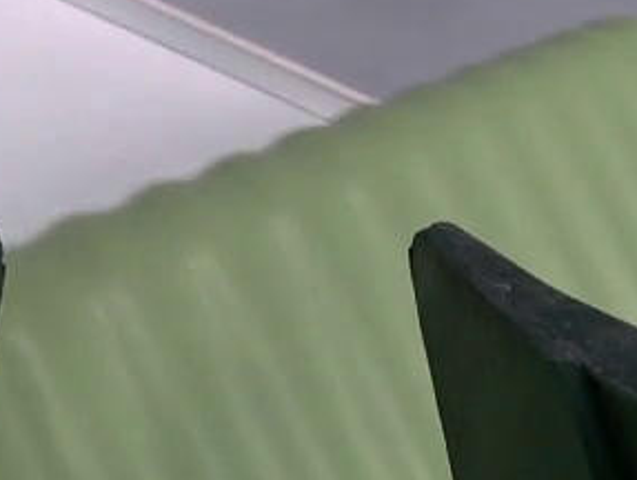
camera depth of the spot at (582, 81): 370 millimeters
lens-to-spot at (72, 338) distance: 252 millimeters
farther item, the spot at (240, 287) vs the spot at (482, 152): The spot at (482, 152)
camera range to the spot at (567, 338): 95 millimeters
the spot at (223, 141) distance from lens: 564 millimeters
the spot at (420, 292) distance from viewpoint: 147 millimeters
